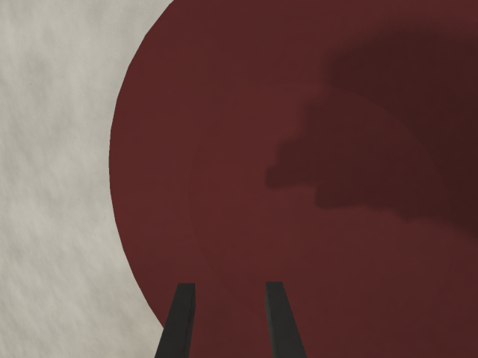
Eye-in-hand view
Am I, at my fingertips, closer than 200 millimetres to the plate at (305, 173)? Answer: yep
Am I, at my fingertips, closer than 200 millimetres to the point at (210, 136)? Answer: yep
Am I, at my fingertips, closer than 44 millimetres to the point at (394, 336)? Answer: nope
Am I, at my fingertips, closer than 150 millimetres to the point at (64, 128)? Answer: nope
